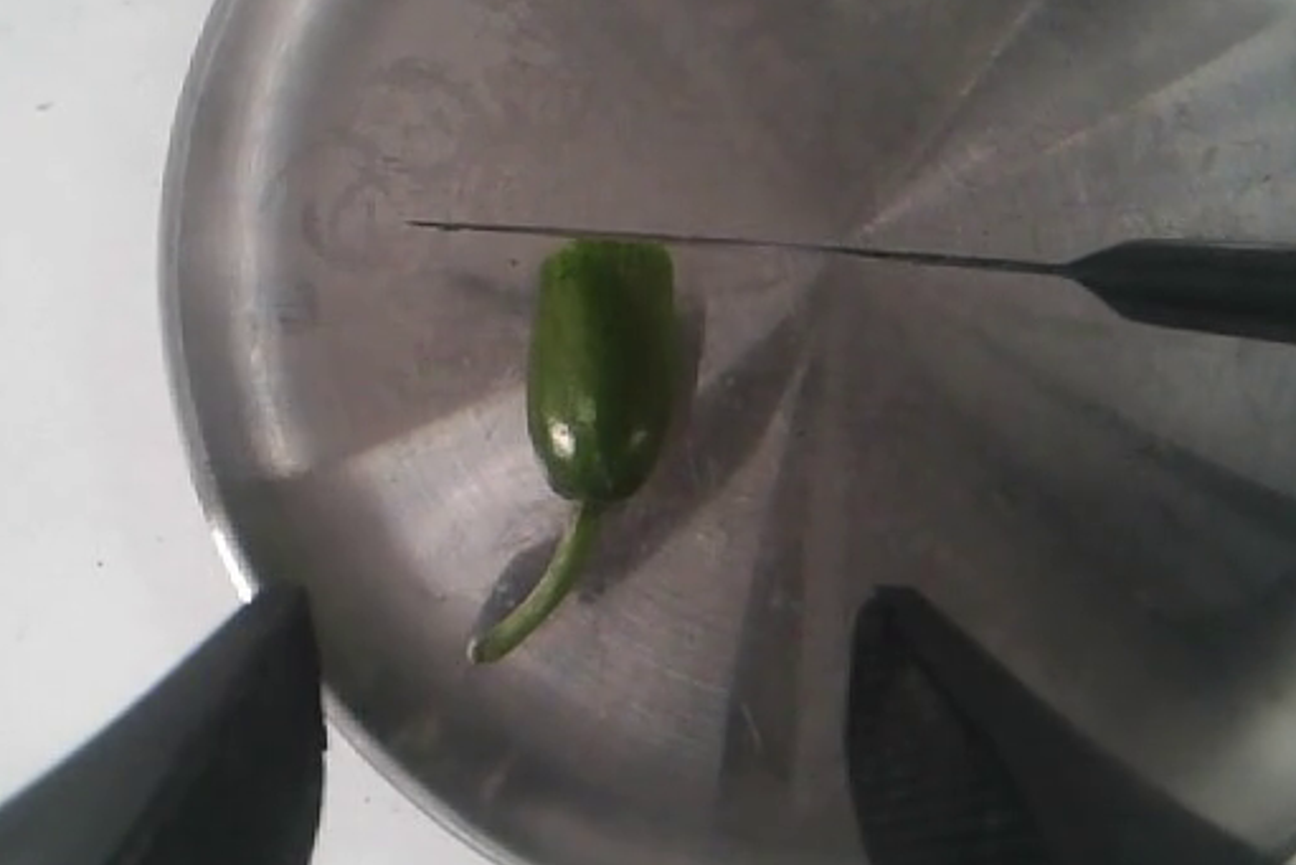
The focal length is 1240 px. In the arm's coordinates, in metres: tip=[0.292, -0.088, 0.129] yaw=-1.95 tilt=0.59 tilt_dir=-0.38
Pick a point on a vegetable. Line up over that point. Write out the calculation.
Vegetable: at (602, 371)
Spot straight below the gripper: (580, 657)
Error right in the image ≈ 0.004 m
Error up in the image ≈ 0.048 m
Image right, in the arm's axes = (cos(yaw), sin(yaw)) = (cos(-1.95), sin(-1.95)) = (-0.370, -0.929)
Image up, in the arm's axes = (-sin(yaw), cos(yaw)) = (0.929, -0.370)
Move = error right × image right + error up × image up = 0.004 × (-0.370, -0.929) + 0.048 × (0.929, -0.370) = (0.043, -0.021) m
New position = tip + move = (0.292, -0.088) + (0.043, -0.021) = (0.335, -0.109) m
Distance to move = √(0.043² + (-0.021)²) = 0.048 m
Already lined up (within 0.02 m)? 0.048 ≥ 0.02, so no
